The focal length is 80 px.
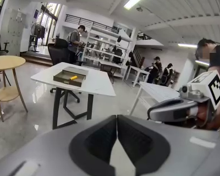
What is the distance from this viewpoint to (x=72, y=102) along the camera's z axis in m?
1.492

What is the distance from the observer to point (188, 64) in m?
4.126

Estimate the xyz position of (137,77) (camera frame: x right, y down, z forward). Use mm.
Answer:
(1090, -416, 3195)

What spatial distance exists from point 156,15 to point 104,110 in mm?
3437

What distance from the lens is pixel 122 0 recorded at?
1.798 meters

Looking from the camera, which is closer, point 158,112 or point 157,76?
point 158,112

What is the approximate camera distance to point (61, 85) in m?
0.566

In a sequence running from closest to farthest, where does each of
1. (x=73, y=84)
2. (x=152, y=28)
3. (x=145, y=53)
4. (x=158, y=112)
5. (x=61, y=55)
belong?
(x=158, y=112) → (x=73, y=84) → (x=61, y=55) → (x=152, y=28) → (x=145, y=53)

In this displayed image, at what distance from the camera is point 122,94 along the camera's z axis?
2.474 meters

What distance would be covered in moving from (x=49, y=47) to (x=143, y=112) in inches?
91.90

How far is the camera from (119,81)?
354.6 centimetres

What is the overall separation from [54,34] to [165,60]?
8847mm

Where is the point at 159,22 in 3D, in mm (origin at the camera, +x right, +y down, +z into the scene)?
(1967, -2560, 2356)

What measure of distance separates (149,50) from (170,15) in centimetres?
475.9

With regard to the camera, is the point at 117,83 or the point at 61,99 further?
the point at 117,83

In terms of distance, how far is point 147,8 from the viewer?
5.928ft

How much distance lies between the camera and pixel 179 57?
426.5cm
